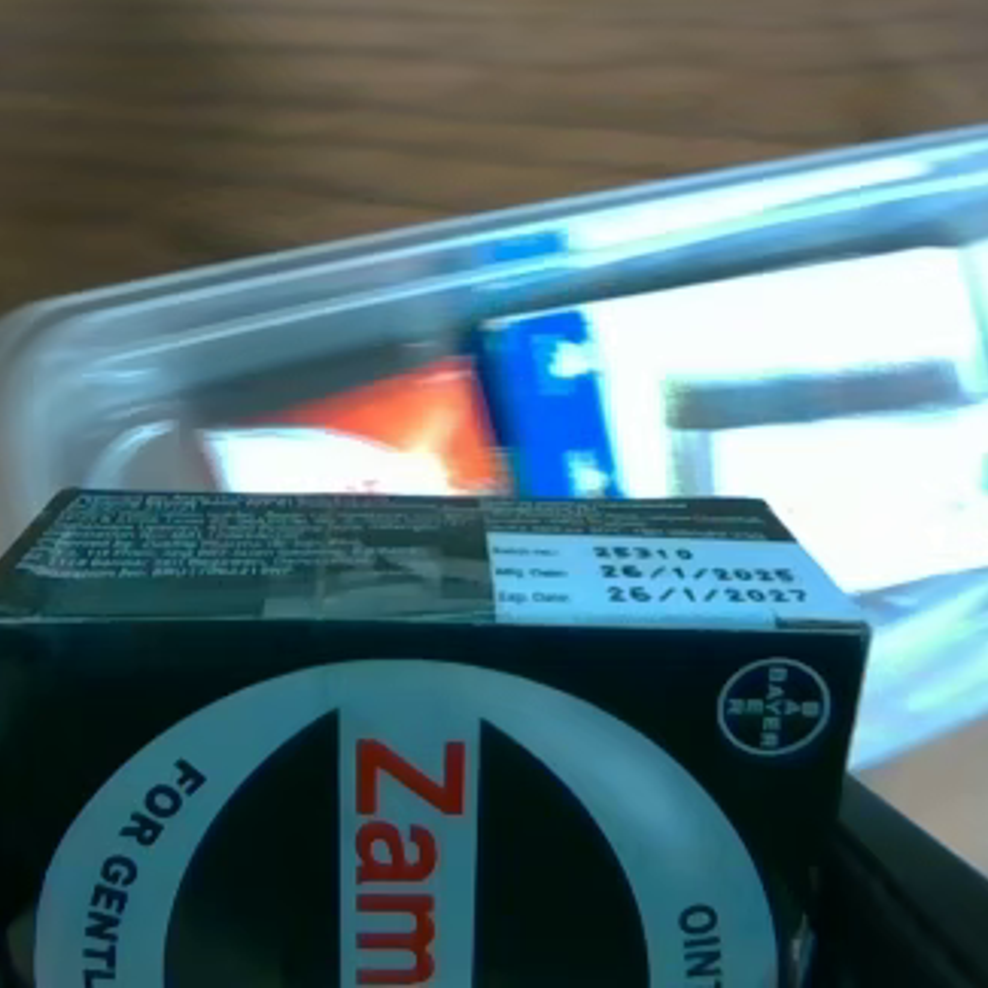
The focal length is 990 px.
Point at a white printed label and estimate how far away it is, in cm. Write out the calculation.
Location: (573, 579)
Edge pixels: (493, 577), (830, 582)
Size in the image = sqrt((830 - 493)^2 + (582 - 577)^2) = 337 px
Actual size ≈ 2.4 cm
Depth = focal length * actual size / size in the image = 990 * 2.4 / 337 = 7.1 cm
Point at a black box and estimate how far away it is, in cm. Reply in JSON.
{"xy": [411, 740], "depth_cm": 6.7}
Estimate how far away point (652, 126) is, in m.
0.331
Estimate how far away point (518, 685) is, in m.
0.066
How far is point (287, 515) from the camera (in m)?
0.081
